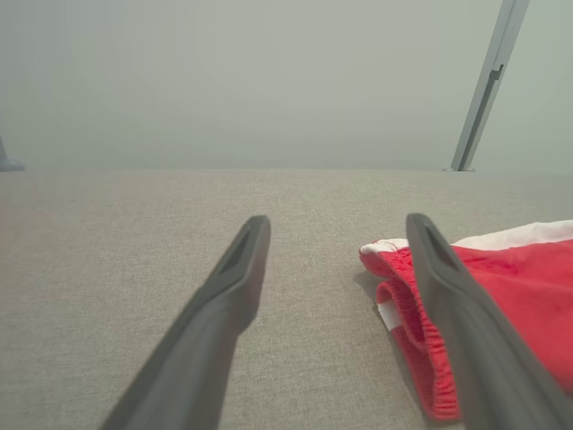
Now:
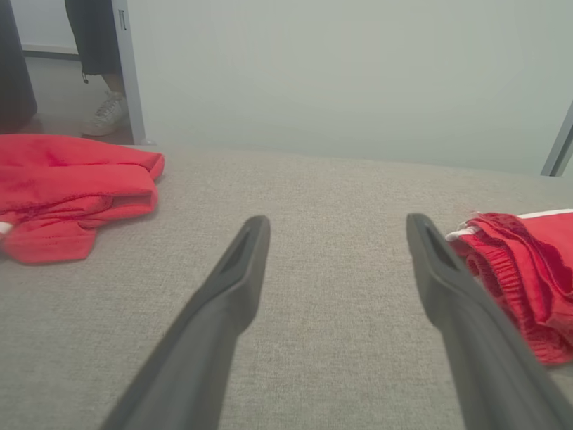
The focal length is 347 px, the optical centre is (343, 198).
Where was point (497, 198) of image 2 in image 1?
[404, 203]
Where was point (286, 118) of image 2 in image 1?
[180, 124]
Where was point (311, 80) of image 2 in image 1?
[205, 81]
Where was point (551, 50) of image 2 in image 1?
[452, 44]
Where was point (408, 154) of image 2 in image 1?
[321, 155]
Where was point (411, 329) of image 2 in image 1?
[299, 391]
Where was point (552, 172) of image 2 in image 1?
[462, 163]
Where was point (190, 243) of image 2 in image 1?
[10, 312]
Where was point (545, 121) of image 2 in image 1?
[452, 114]
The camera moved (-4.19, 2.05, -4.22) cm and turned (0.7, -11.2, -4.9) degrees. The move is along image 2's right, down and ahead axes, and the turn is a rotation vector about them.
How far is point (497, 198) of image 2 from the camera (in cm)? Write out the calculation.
Same point in image 1: (404, 203)
Lens distortion: small
Without the rotation = (404, 203) rotated by (-0.7, 11.2, 4.9) degrees = (476, 216)
Shift in x = 476 − 497 = -21 px
Pixels from centre = 476 − 343 = 133 px
Depth = (focal length × move right − pixels from centre × move ahead) ÷ shift = (347 × (-4.19) − 133 × (-4.22)) ÷ (-21) = (-1453.93 − (-561.26)) ÷ (-21) = -892.67 ÷ (-21) = 42.5 cm
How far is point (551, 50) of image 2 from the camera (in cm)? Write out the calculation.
Same point in image 1: (452, 44)
Lens distortion: small
Without the rotation = (452, 44) rotated by (-0.7, 11.2, 4.9) degrees = (546, 49)
Shift in x = 546 − 551 = -5 px, too small to triangulate
Estimated depth ≈ 71.1 cm
